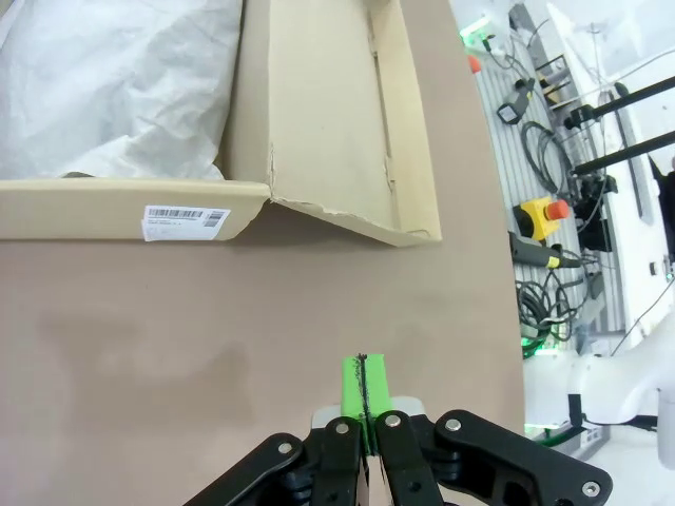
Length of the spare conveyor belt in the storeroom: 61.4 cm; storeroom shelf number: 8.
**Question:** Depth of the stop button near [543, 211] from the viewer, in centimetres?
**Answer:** Roughly 68.5 centimeters

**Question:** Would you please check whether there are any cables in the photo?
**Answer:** Yes, there are cables on the right side of the photo.

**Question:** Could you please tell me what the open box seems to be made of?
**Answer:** Cardboard

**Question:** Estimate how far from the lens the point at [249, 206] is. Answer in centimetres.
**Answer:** Roughly 20.7 centimeters

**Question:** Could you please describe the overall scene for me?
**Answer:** A black gripper with bright green fingertips points over a plain brownish surface, with an open box holding white wrapping material at the upper left. On the right, beyond the edge of the surface, there are coiled cables, a yellow and red button unit and other equipment.

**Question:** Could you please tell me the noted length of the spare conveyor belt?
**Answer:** The spare conveyor belt is noted as 61.4 cm long.

